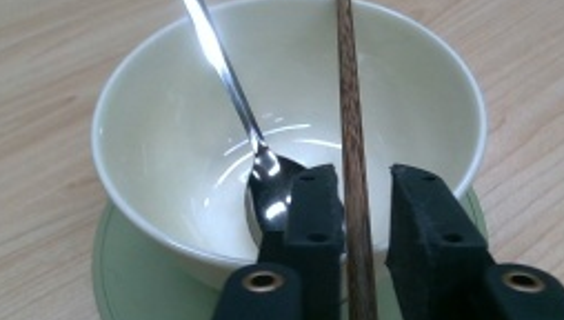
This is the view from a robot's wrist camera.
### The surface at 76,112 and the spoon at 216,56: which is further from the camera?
The surface at 76,112.

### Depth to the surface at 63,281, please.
Approximately 195 millimeters.

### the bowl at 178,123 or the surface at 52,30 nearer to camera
The bowl at 178,123.

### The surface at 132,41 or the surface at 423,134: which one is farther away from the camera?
The surface at 132,41.

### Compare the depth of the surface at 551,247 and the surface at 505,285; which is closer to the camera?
The surface at 505,285.

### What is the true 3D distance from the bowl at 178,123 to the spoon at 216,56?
Approximately 30 millimeters.

